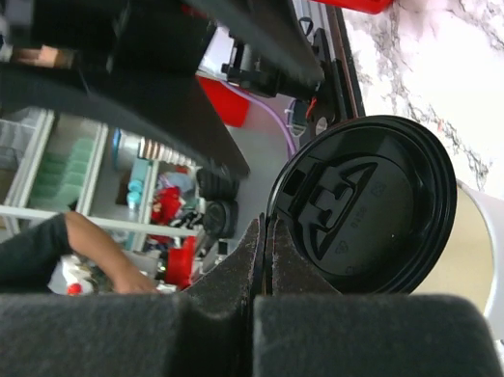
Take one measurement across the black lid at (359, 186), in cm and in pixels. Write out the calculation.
Actual span ≈ 7.4 cm
Endpoints: (313, 140), (435, 262)
Span in the image = √((435 − 313)² + (262 − 140)²) = 173 px
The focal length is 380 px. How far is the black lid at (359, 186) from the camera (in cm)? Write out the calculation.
Distance = focal length × actual span / span in the image = 380 × 7.4 / 173 = 16.3 cm
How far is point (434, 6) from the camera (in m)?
0.379
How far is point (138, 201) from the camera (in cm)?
222.6
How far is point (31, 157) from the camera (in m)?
2.055
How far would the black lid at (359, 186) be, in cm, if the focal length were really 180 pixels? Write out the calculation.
Distance = focal length × actual span / span in the image = 180 × 7.4 / 173 = 7.7 cm
